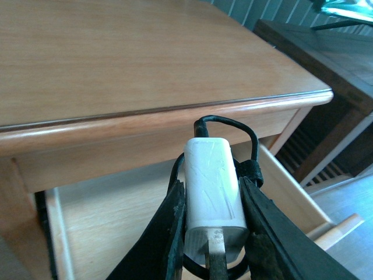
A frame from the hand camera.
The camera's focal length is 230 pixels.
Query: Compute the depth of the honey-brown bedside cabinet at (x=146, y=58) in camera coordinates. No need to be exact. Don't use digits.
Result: Eleven inches.
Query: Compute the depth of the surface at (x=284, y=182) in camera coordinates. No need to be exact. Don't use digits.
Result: Sixteen inches.
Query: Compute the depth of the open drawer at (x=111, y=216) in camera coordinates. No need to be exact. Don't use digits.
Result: Fourteen inches.
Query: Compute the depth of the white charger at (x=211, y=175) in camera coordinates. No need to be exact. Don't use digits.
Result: Four inches.
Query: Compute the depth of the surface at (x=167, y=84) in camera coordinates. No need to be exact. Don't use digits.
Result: Ten inches.
